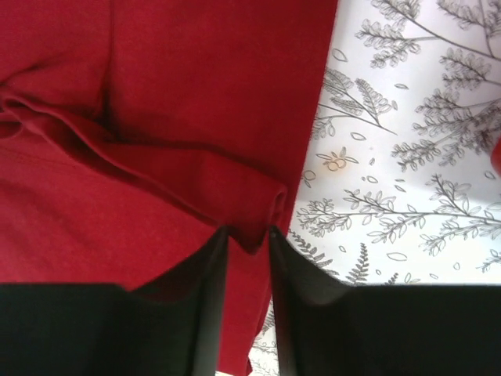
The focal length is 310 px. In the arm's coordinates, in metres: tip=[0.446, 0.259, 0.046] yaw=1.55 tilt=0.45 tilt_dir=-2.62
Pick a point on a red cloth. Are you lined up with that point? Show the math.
Red cloth: pixel (157, 117)
Spot straight below the gripper: (247, 231)
Error right in the picture ≈ -0.048 m
Error up in the picture ≈ 0.049 m
Picture right, in the arm's axes = (cos(yaw), sin(yaw)) = (cos(1.55), sin(1.55)) = (0.021, 1.000)
Picture up, in the arm's axes = (-sin(yaw), cos(yaw)) = (-1.000, 0.021)
Move = error right · picture right + error up · picture up = -0.048 · (0.021, 1.000) + 0.049 · (-1.000, 0.021) = (-0.050, -0.047) m
Target = tip + move = (0.446, 0.259) + (-0.050, -0.047) = (0.396, 0.212) m
Length of the move = √((-0.050)² + (-0.047)²) = 0.069 m
Lined up (within 0.02 m)? 0.069 ≥ 0.02, so no
